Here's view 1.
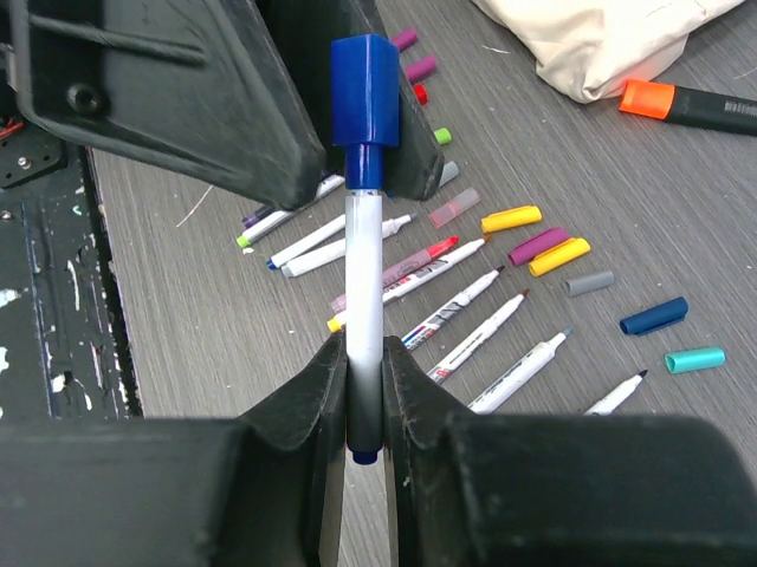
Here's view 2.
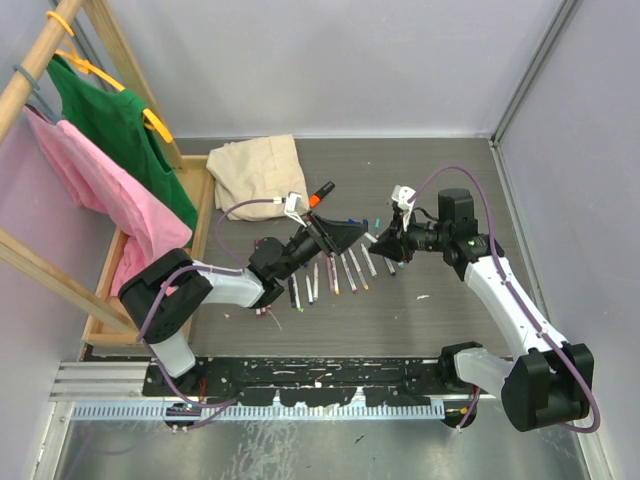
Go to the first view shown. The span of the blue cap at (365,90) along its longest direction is 3 cm.
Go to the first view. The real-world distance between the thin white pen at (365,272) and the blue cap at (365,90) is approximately 4 cm.
